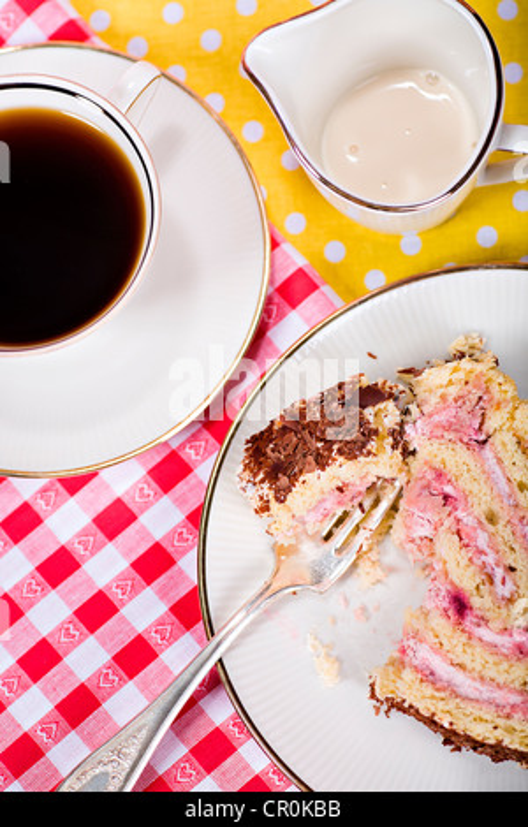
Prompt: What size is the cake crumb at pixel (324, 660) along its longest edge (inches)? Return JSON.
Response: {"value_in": 0.8}

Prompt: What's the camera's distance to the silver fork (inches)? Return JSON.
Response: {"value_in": 17.3}

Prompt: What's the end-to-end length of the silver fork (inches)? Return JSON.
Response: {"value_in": 6.1}

